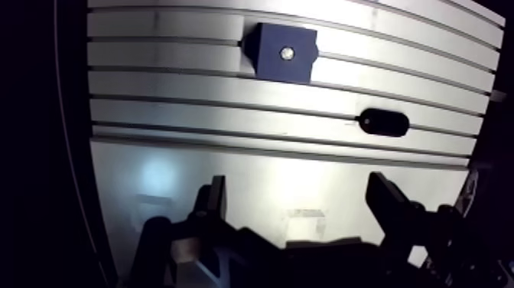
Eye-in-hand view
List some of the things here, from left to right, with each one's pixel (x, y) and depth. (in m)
dark blue block: [263, 45], 0.366 m
black oval object: [372, 121], 0.471 m

